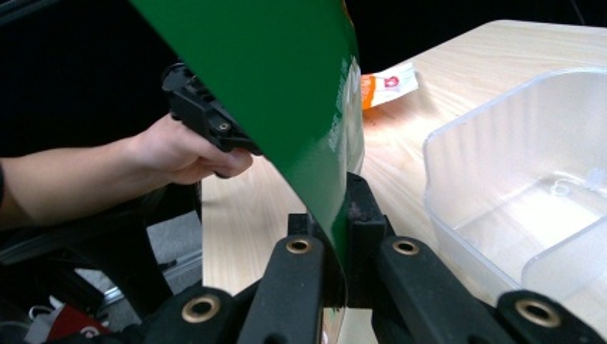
**How much distance separates the camera from pixel (470, 66), in centimeters? Leave out the unit.**
46.8

**How far do you reckon the bag seen at (287, 93) is from pixel (46, 281), in centimeters? Leave out the unit.**
146.3

**please estimate depth for the bag seen at (287, 93)
In centimeters, please. Leave out the unit.**
5.8

